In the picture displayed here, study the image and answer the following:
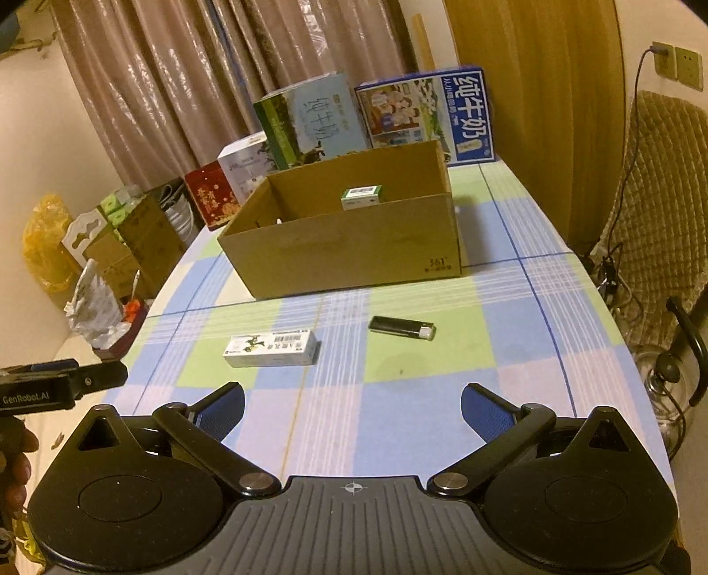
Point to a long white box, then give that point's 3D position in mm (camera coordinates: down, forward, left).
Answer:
[271, 348], at (76, 401, 104)

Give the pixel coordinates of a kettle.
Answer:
[669, 381]

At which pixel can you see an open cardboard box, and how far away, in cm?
(354, 252), 43.7 cm

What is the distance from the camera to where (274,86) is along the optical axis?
4.412 feet

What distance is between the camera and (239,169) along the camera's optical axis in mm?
703

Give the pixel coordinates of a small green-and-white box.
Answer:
(362, 197)

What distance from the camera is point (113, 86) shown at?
1.24 m

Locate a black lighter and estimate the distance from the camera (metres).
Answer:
(402, 328), 0.393 metres

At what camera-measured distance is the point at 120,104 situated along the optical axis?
1.33 m

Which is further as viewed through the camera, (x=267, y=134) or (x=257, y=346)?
(x=267, y=134)

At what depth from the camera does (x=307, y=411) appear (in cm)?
34.7

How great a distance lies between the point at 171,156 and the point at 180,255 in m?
0.59

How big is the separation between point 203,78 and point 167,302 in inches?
52.13

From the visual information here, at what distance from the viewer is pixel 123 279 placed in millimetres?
1164

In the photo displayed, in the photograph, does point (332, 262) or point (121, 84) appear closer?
point (332, 262)

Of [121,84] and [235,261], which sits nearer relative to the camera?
[235,261]

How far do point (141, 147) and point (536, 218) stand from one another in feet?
6.64

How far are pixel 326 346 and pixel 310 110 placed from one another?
0.49 meters

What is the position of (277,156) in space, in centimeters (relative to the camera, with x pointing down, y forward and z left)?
(-29.2, 68.2, 16.9)

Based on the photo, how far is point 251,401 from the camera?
37.7 centimetres

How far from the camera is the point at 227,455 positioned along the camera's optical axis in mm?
63

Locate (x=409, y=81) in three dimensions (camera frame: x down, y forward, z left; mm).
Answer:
(-431, 587, -113)
